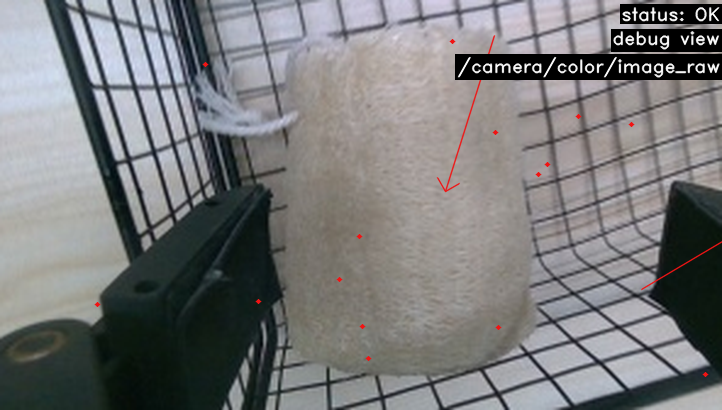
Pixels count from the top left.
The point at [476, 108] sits 119 mm from the camera.
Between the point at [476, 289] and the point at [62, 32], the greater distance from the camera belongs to the point at [476, 289].
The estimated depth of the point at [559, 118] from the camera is 181 mm.
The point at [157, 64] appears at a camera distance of 168 mm.
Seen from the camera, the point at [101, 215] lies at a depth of 176 mm.
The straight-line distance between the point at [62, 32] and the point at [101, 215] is 100 mm.
